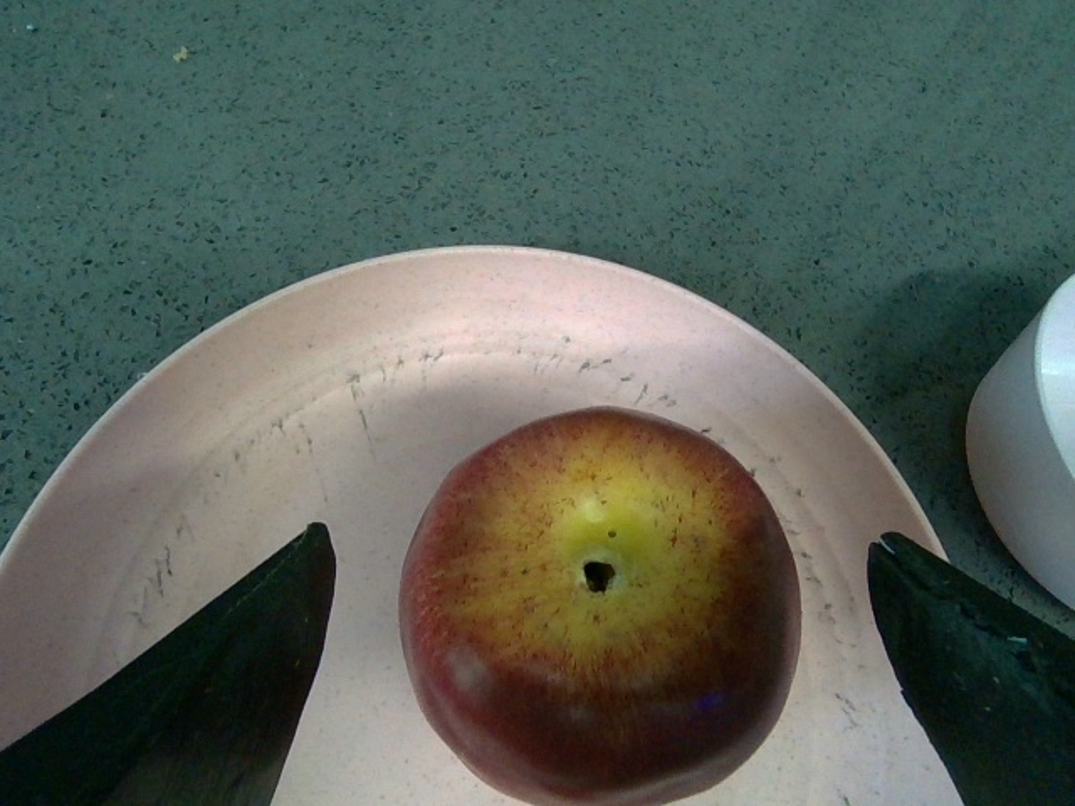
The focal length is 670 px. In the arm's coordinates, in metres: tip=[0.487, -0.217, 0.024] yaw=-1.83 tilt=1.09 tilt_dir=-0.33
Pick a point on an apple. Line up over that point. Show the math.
Apple: at (602, 613)
Going straight down, the gripper lands at: (587, 565)
Offset right in the picture: about 0.002 m
Offset up in the picture: about -0.008 m
Picture right, in the arm's axes = (cos(yaw), sin(yaw)) = (cos(-1.83), sin(-1.83)) = (-0.256, -0.967)
Picture up, in the arm's axes = (-sin(yaw), cos(yaw)) = (0.967, -0.256)
Move = offset right * picture right + offset up * picture up = 0.002 * (-0.256, -0.967) + (-0.008) * (0.967, -0.256) = (-0.008, 0.000) m
New position = tip + move = (0.487, -0.217) + (-0.008, 0.000) = (0.479, -0.217) m
Length of the move = sqrt((-0.008)^2 + 0.000^2) = 0.008 m
Lined up to begin with (within 0.02 m)? 0.008 < 0.02, so yes
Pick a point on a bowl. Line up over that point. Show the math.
Bowl: at (1020, 418)
Going straight down, the gripper lands at: (587, 565)
Offset right in the picture: about 0.125 m
Offset up in the picture: about 0.057 m
Picture right, in the arm's axes = (cos(yaw), sin(yaw)) = (cos(-1.83), sin(-1.83)) = (-0.256, -0.967)
Picture up, in the arm's axes = (-sin(yaw), cos(yaw)) = (0.967, -0.256)
Move = offset right * picture right + offset up * picture up = 0.125 * (-0.256, -0.967) + 0.057 * (0.967, -0.256) = (0.023, -0.135) m
New position = tip + move = (0.487, -0.217) + (0.023, -0.135) = (0.510, -0.352) m
Length of the move = sqrt(0.023^2 + (-0.135)^2) = 0.137 m
Lined up to begin with (within 0.02 m)? 0.137 >= 0.02, so no
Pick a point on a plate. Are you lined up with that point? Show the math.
Plate: at (330, 402)
Going straight down, the gripper lands at: (587, 565)
Offset right in the picture: about -0.058 m
Offset up in the picture: about 0.065 m
Picture right, in the arm's axes = (cos(yaw), sin(yaw)) = (cos(-1.83), sin(-1.83)) = (-0.256, -0.967)
Picture up, in the arm's axes = (-sin(yaw), cos(yaw)) = (0.967, -0.256)
Move = offset right * picture right + offset up * picture up = -0.058 * (-0.256, -0.967) + 0.065 * (0.967, -0.256) = (0.078, 0.039) m
New position = tip + move = (0.487, -0.217) + (0.078, 0.039) = (0.565, -0.178) m
Length of the move = sqrt(0.078^2 + 0.039^2) = 0.087 m
Lined up (within 0.02 m)? 0.087 >= 0.02, so no
